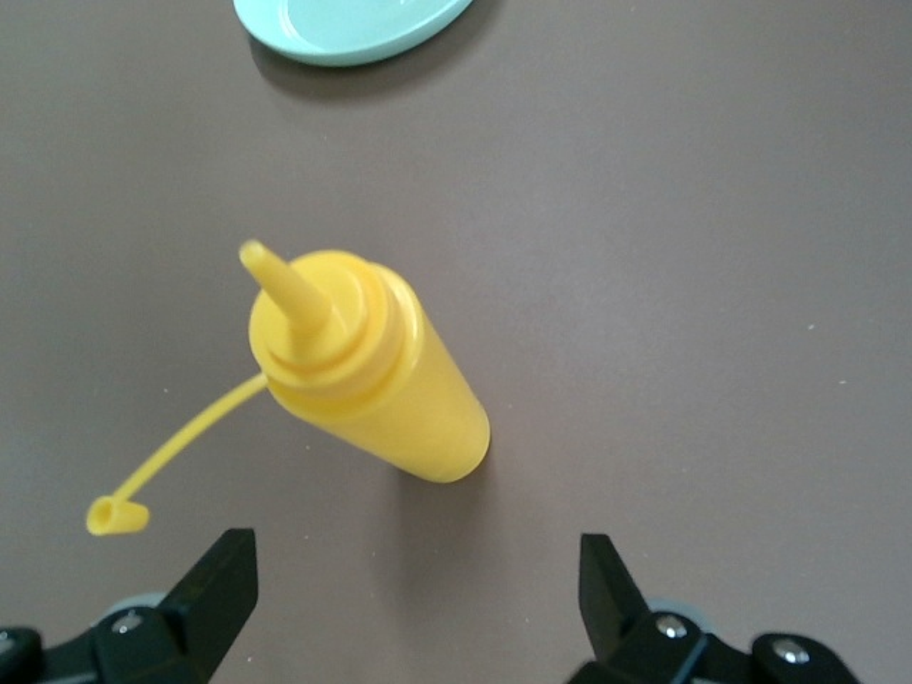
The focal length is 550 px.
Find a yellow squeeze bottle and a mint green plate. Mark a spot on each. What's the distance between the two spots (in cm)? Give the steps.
Yellow squeeze bottle: at (349, 352), depth ≈ 13.4 cm
Mint green plate: at (315, 32), depth ≈ 39.1 cm
Offset across the image ≈ 23.8 cm
Depth offset = 39.1 - 13.4 = 25.7 cm
Straight-line distance = √(offset across the image² + depth offset²) = √(23.8² + 25.7²) = 35.0 cm
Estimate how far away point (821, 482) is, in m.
0.232
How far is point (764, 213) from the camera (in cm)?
27.9
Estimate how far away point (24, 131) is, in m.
0.432
